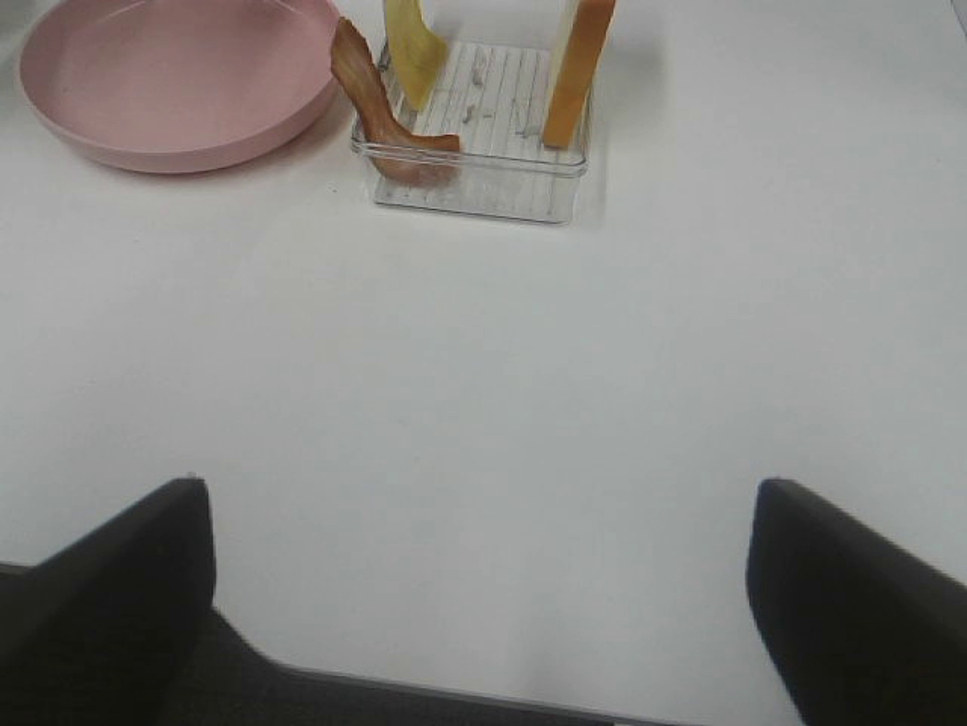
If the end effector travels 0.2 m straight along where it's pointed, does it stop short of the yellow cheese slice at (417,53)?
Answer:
yep
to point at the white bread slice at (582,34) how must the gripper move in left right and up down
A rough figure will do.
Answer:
right 0.06 m, up 0.08 m
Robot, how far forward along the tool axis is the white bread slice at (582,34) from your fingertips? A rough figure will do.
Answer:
0.34 m
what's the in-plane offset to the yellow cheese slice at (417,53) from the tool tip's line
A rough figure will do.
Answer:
left 0.03 m, up 0.07 m
